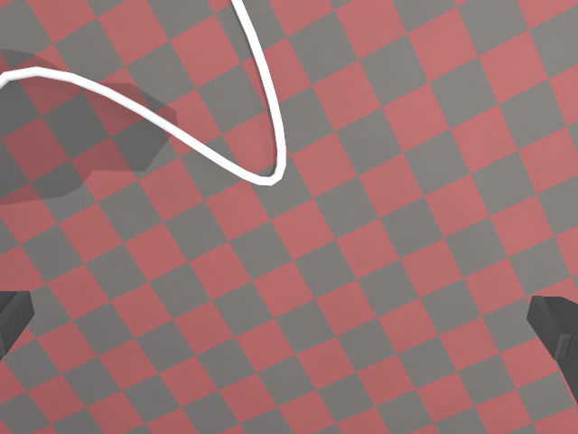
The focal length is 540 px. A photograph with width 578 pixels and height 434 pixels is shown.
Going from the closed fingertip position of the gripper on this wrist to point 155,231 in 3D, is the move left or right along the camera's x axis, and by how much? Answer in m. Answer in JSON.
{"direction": "left", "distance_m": 0.077}

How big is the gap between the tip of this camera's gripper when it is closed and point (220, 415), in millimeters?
265

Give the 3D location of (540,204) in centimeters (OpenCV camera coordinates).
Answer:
(14.4, -0.7, 30.7)

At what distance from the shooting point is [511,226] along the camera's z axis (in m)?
0.311

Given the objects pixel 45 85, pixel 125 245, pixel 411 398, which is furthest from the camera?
pixel 411 398

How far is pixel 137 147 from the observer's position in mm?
305

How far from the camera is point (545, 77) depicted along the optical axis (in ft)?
0.944

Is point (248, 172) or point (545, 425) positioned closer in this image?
point (248, 172)

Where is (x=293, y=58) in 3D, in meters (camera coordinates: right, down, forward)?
(0.003, -0.085, 0.289)

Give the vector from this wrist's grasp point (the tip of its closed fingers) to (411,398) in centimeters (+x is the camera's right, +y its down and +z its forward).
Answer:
(8.0, 9.7, 22.9)

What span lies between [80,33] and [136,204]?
0.097 meters

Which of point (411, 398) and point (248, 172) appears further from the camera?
point (411, 398)

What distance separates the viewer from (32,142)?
30.6cm

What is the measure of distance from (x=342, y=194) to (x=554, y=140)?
0.120 metres

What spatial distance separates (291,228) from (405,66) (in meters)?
0.110

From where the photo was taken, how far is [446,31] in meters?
0.283

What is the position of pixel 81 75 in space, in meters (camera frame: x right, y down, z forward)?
(-0.114, -0.078, 0.295)

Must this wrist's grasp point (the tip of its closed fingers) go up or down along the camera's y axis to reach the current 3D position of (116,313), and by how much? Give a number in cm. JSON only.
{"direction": "down", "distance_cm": 4.1}

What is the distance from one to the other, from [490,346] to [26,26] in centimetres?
32.5

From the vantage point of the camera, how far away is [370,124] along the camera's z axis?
0.976ft

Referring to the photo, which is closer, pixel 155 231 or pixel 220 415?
pixel 155 231

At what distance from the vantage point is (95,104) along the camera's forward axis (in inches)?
11.78

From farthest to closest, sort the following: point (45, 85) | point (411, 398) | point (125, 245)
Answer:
point (411, 398)
point (125, 245)
point (45, 85)

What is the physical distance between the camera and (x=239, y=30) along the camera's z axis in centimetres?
28.6

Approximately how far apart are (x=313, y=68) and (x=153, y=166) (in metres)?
0.106

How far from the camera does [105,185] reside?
312 mm

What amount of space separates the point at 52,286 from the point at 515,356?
0.949 ft
